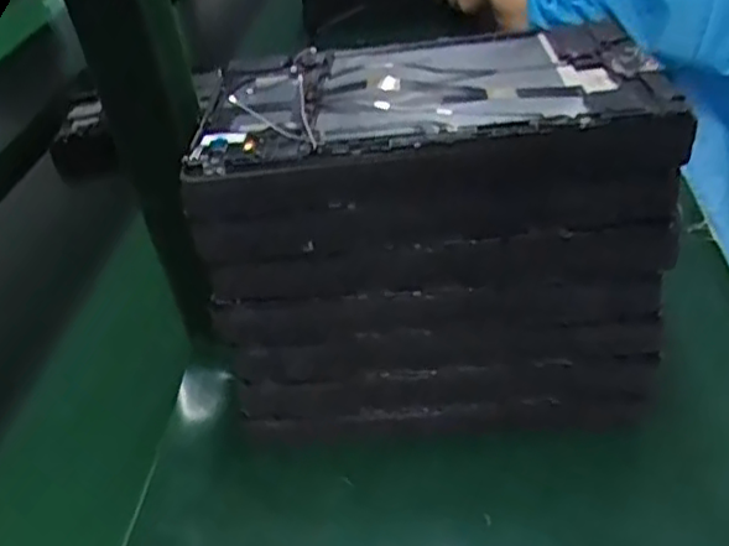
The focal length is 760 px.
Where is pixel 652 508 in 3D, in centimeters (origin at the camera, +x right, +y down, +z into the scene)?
(15.8, 12.8, 41.5)

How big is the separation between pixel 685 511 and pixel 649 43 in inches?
25.48

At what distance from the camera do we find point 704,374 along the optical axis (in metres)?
0.448

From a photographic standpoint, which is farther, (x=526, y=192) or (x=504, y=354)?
(x=504, y=354)

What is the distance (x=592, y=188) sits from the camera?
14.88 inches

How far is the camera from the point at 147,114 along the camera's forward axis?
45.2cm

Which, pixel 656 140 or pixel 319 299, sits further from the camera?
pixel 319 299

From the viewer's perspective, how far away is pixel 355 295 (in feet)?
1.374

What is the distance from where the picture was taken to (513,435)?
455 mm

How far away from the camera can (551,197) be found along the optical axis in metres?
0.378

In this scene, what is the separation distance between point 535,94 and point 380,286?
13.4 cm

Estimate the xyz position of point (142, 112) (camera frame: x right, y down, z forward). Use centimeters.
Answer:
(-13.1, -9.5, 45.1)

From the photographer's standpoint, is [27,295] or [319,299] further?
[27,295]

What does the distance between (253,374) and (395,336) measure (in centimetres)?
8.8

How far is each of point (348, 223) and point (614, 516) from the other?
0.706 feet

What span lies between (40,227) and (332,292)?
23.86 inches

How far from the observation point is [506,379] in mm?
443

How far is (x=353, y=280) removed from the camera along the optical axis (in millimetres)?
414

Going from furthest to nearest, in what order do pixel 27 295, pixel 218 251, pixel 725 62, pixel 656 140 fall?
pixel 27 295 → pixel 725 62 → pixel 218 251 → pixel 656 140

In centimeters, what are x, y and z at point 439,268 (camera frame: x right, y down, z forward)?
(4.0, -0.3, 40.5)

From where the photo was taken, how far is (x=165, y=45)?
439 mm

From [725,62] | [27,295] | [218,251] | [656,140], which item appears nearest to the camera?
[656,140]

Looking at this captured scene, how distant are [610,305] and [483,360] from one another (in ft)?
0.254
